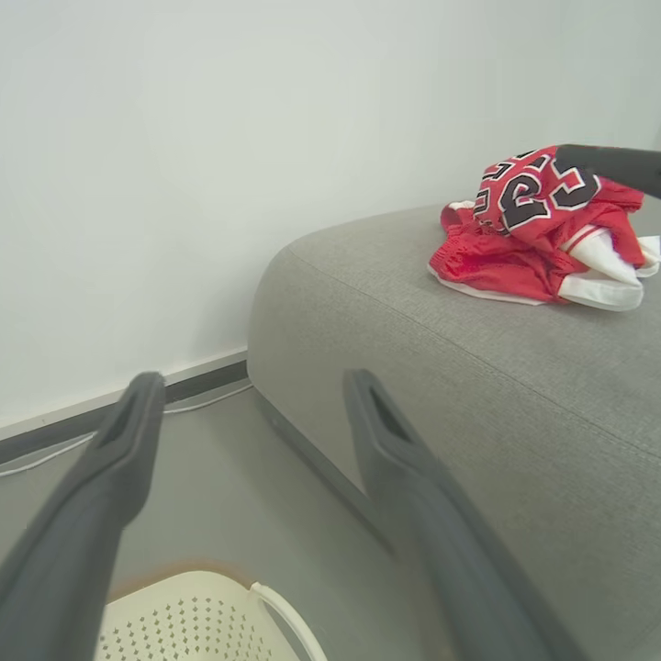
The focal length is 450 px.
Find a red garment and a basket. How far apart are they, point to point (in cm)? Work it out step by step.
Red garment: pixel (537, 203), depth ~ 40.4 cm
Basket: pixel (194, 618), depth ~ 44.6 cm
Gap in the image plane ~ 51.6 cm
Depth gap = 44.6 - 40.4 = 4.2 cm
Total distance = sqrt(gap in the image plane**2 + depth gap**2) = sqrt(51.6**2 + 4.2**2) = 51.8 cm
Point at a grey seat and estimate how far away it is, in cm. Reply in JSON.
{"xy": [622, 425], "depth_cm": 32.8}
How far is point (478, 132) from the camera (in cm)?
94.0
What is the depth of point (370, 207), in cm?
88.6
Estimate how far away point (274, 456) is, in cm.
74.9
